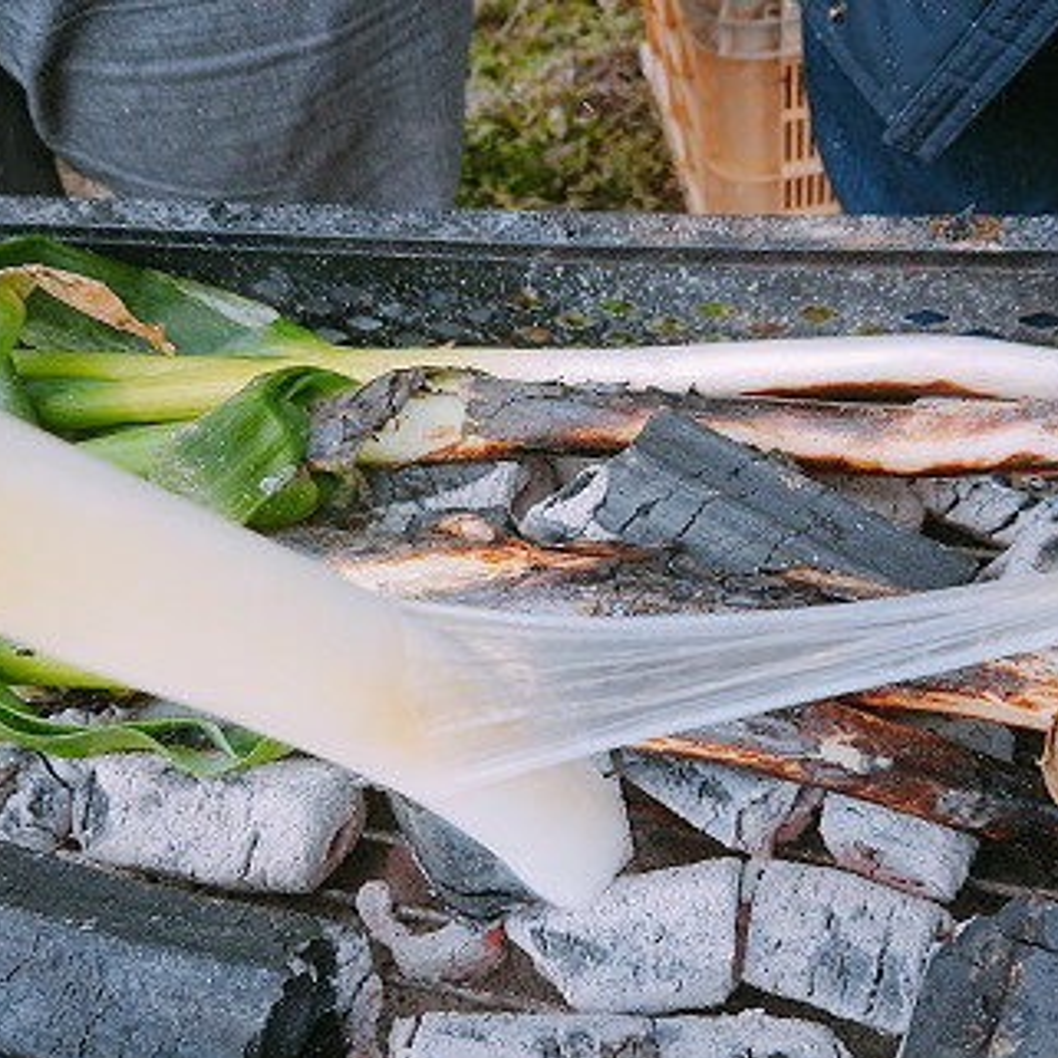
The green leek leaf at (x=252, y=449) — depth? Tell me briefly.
The depth is 0.93 m.
